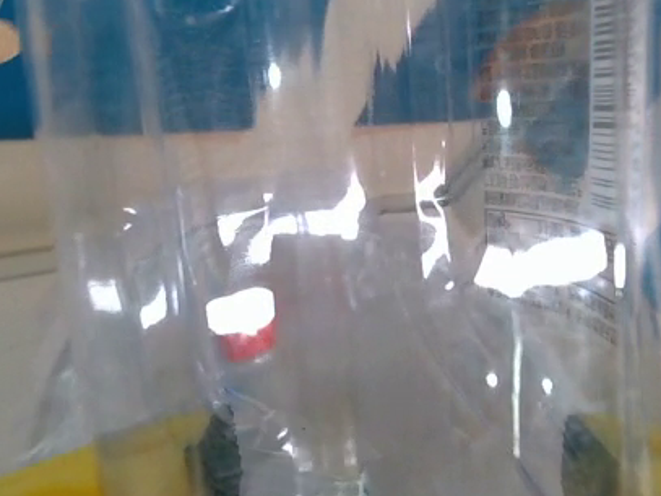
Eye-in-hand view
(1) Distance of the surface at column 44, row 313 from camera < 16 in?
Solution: Nope
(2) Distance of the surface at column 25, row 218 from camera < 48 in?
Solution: Yep
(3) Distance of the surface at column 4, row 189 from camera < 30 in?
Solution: Yep
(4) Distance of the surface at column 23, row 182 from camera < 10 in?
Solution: Nope
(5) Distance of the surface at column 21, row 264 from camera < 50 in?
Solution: Yep
